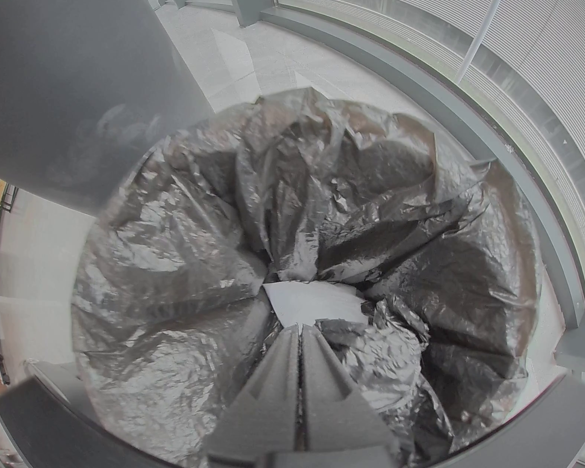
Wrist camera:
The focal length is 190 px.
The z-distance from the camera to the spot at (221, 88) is 0.393 meters.
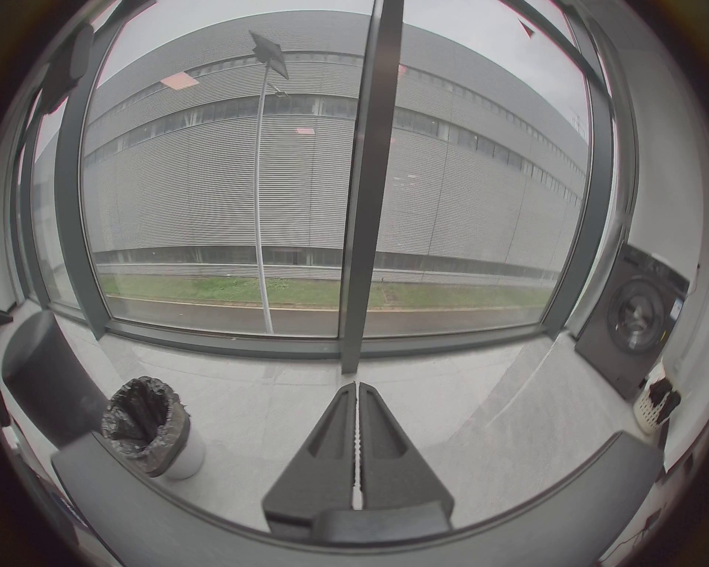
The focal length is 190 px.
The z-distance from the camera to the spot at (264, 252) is 0.652 meters.
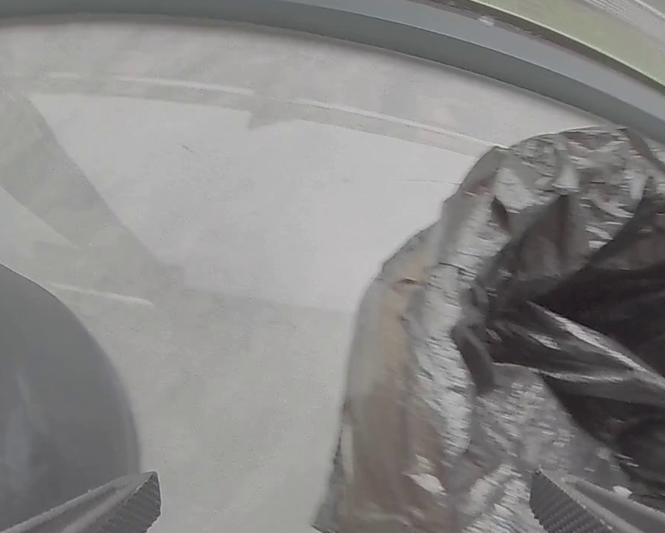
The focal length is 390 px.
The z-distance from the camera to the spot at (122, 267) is 0.328 meters.
